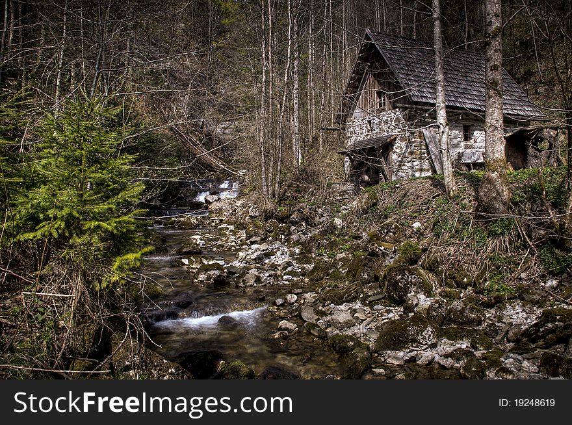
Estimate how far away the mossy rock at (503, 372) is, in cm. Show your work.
Edges: (495, 374), (514, 374)
Real span ≈ 26.0 cm
Span in pixels = 514 - 495 = 19 px
Focal length ≈ 310 px
Depth = focal length · real span / span in pixels = 310 · 26.0 / 19 = 424.2 cm
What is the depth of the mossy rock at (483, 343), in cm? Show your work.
Edges: (470, 343), (492, 343)
Real span ≈ 36.3 cm
Span in pixels = 492 - 470 = 22 px
Depth = focal length · real span / span in pixels = 310 · 36.3 / 22 = 511.5 cm
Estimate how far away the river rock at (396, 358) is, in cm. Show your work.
Edges: (384, 357), (405, 357)
Real span ≈ 33.5 cm
Span in pixels = 405 - 384 = 21 px
Depth = focal length · real span / span in pixels = 310 · 33.5 / 21 = 494.5 cm
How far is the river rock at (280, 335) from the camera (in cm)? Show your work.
Edges: (272, 334), (289, 336)
Real span ≈ 32.2 cm
Span in pixels = √((289 - 272)² + (336 - 334)²) = 17 px
Depth = focal length · real span / span in pixels = 310 · 32.2 / 17 = 587.2 cm
